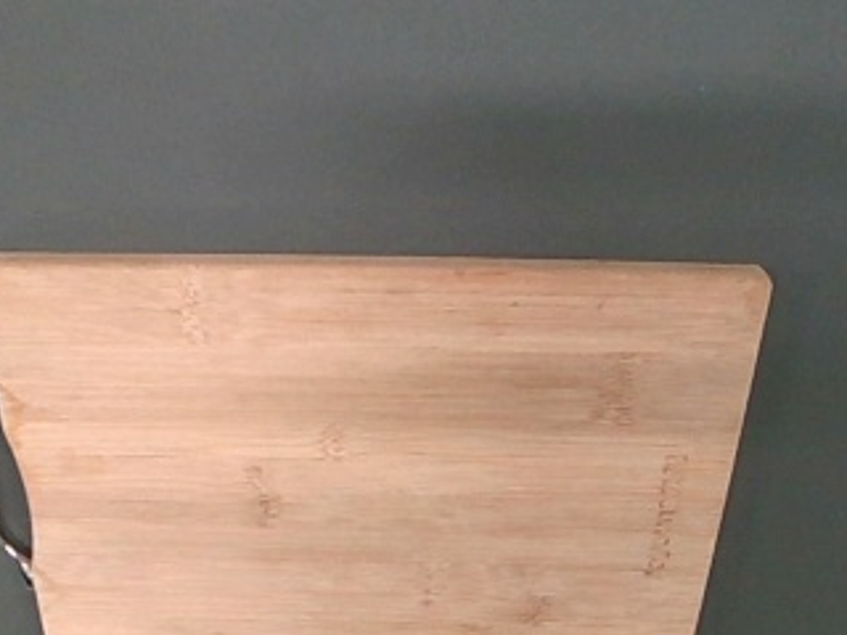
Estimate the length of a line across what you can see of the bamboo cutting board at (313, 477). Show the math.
True size ≈ 32.4 cm
Edges: (23, 471), (727, 486)
Size in pixels = √((727 − 23)² + (486 − 471)²) = 704 px
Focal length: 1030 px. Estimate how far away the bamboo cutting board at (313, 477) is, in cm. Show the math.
Distance = focal length × true size ÷ size in pixels = 1030 × 32.4 ÷ 704 = 47.4 cm
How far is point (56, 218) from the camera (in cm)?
42.7
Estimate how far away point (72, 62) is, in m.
0.396
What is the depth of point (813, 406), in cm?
45.8
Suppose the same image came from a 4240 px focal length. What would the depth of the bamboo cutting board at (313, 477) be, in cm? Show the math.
Distance = focal length × true size ÷ size in pixels = 4240 × 32.4 ÷ 704 = 195.1 cm
